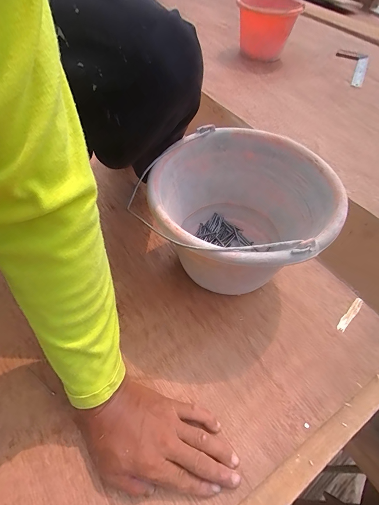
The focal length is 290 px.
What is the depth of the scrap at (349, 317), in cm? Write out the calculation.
Endpoints: (361, 299), (338, 330)
True size ≈ 5.9 cm
Size in the image = √((361 - 338)² + (330 - 299)²) = 39 px
Distance from the camera = focal length × true size / size in the image = 290 × 5.9 / 39 = 43.9 cm
